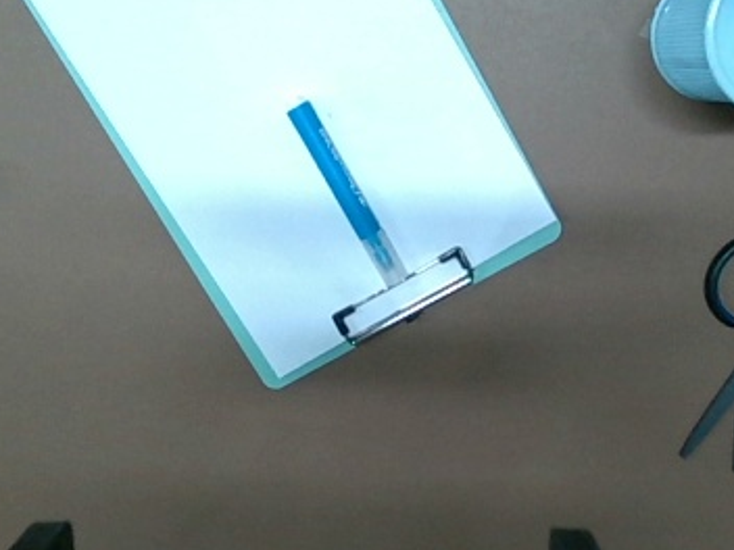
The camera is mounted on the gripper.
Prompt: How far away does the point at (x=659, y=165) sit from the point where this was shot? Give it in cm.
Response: 50.2

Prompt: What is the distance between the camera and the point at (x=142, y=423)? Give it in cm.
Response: 55.9

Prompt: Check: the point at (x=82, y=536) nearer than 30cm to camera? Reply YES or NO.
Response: NO

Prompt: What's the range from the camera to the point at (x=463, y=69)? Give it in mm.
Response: 492

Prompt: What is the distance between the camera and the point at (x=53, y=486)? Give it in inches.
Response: 22.6

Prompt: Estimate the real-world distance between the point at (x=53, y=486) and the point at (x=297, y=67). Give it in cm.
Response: 33.9

